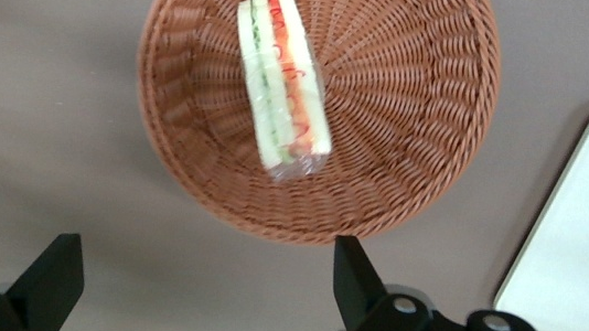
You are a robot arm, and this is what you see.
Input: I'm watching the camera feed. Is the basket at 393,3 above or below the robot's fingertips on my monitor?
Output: above
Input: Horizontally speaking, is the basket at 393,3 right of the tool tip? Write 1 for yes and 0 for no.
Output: 1
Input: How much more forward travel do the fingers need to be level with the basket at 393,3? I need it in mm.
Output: 224
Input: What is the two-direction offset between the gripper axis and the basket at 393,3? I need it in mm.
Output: 143 right, 103 up
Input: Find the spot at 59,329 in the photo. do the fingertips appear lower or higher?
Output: higher
